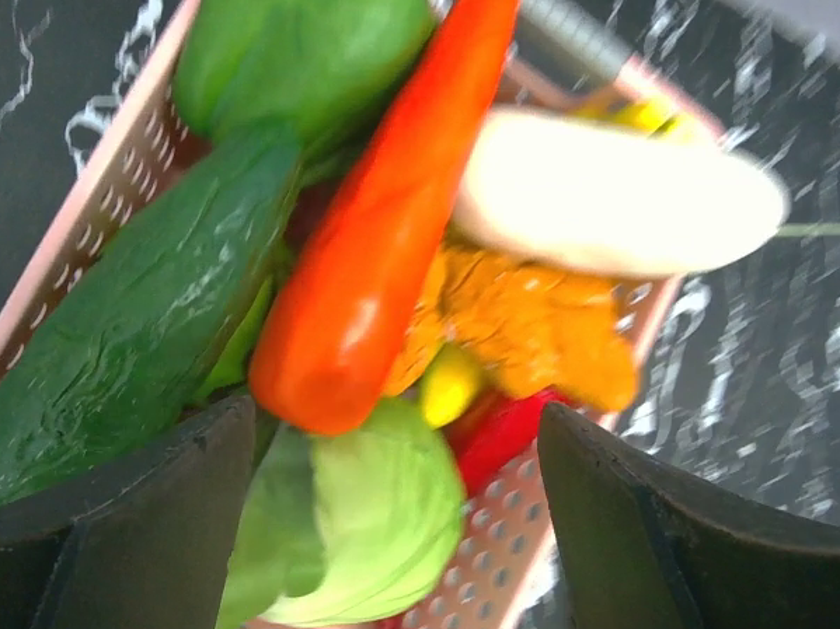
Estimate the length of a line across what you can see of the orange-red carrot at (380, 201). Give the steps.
Real size: about 3.6 cm
Endpoints: (341, 185), (444, 229)
Size in pixels = sqrt((444 - 341)^2 + (229 - 185)^2) = 112 px
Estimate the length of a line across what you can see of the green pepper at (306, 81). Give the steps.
Real size: about 7.4 cm
Endpoints: (173, 81), (401, 81)
Size in pixels = 401 - 173 = 228 px
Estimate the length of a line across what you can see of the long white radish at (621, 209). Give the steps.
Real size: about 5.1 cm
Endpoints: (609, 274), (637, 133)
Size in pixels = sqrt((637 - 609)^2 + (274 - 133)^2) = 144 px
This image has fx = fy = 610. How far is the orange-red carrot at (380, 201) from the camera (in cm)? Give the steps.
Depth = focal length * real size / size in pixels = 610 * 3.6 / 112 = 19.6 cm
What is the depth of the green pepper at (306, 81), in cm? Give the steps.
Depth = focal length * real size / size in pixels = 610 * 7.4 / 228 = 19.8 cm
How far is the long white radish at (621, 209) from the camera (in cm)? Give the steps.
Depth = focal length * real size / size in pixels = 610 * 5.1 / 144 = 21.6 cm
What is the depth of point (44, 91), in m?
0.255
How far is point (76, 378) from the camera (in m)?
0.151
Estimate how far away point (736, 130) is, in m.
0.357
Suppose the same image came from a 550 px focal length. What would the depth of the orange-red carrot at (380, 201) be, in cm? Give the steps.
Depth = focal length * real size / size in pixels = 550 * 3.6 / 112 = 17.7 cm
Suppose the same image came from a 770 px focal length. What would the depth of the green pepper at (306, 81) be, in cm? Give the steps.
Depth = focal length * real size / size in pixels = 770 * 7.4 / 228 = 25.0 cm
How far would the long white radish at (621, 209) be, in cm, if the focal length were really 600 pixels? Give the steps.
Depth = focal length * real size / size in pixels = 600 * 5.1 / 144 = 21.2 cm
